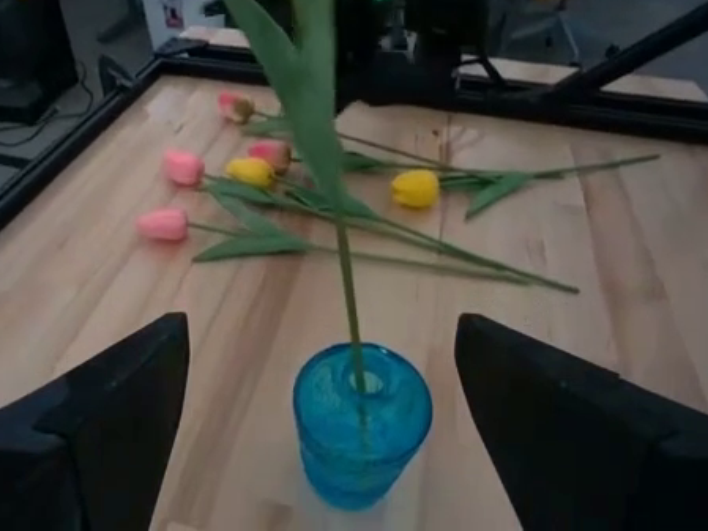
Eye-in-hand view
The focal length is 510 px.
- If a loop walks image rows from top to bottom, which of the pink tulip at (163, 224) or the blue vase at (363, 429) does it hit first? Format: JSON
- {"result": "the pink tulip"}
- If I put my fingers on the left side of the blue vase at (363, 429), from the camera's view, are they between the blue vase at (363, 429) and the pink tulip at (163, 224)? Format: JSON
- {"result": "yes"}
- Suppose someone stood far beyond both objects, looking straight back toward the camera. Which would be farther from them, the blue vase at (363, 429) or the pink tulip at (163, 224)? Format: JSON
- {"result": "the blue vase"}
- Discarding the one that sits higher in the picture, which of the pink tulip at (163, 224) or the blue vase at (363, 429) is kept? Format: JSON
- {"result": "the blue vase"}
- Suppose a pointer is wrongly resting on the pink tulip at (163, 224) instead of the blue vase at (363, 429). To fix it, should it slide right or left in the picture? Format: JSON
- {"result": "right"}
